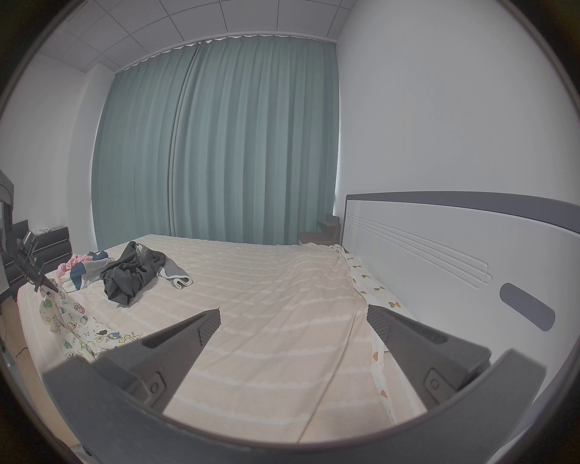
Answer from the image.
The additional distance from the camera to the point at [334, 185], beyond the point at [257, 352], is 1.23 m.
The additional distance from the camera to the point at [323, 89], beyond the point at [146, 264], is 0.73 m.
The additional distance from the camera to the point at [230, 146], beyond the point at [293, 286], is 0.80 m.
The camera sees the point at [238, 226] at a depth of 1.55 m.
